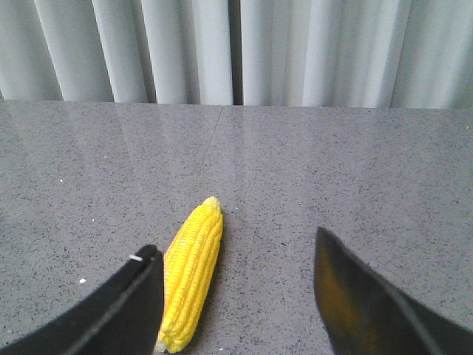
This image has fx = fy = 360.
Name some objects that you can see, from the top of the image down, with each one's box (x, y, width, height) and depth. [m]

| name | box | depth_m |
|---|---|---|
| white curtain | [0, 0, 473, 108] | 0.645 |
| yellow corn cob | [155, 197, 67, 157] | 0.327 |

